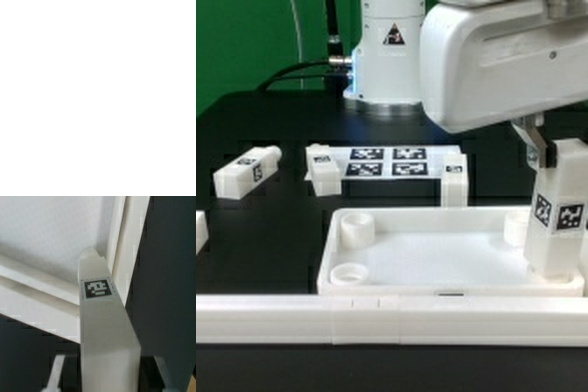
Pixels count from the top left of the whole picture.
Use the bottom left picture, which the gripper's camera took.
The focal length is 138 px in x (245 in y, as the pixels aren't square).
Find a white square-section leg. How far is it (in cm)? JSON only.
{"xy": [107, 336], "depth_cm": 7.6}
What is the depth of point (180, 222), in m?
0.20
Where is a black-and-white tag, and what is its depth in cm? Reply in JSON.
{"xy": [96, 289], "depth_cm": 11.2}
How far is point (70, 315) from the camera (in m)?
0.18
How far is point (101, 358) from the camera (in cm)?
6.9
